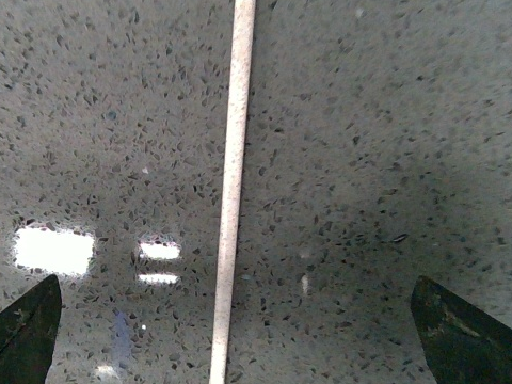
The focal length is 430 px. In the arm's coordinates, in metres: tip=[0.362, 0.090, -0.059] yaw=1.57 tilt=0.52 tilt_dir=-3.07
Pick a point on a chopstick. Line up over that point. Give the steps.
Chopstick: at (236, 144)
Where the gripper would land: (222, 260)
Error right in the image: about 0.004 m
Error up in the image: about 0.037 m
Image right, in the arm's axes = (cos(yaw), sin(yaw)) = (cos(1.57), sin(1.57)) = (0.001, 1.000)
Image up, in the arm's axes = (-sin(yaw), cos(yaw)) = (-1.000, 0.001)
Move = error right * image right + error up * image up = 0.004 * (0.001, 1.000) + 0.037 * (-1.000, 0.001) = (-0.037, 0.004) m
New position = tip + move = (0.362, 0.090) + (-0.037, 0.004) = (0.325, 0.094) m
Length of the move = sqrt((-0.037)^2 + 0.004^2) = 0.037 m
Lined up already (within 0.02 m)? 0.037 >= 0.02, so no
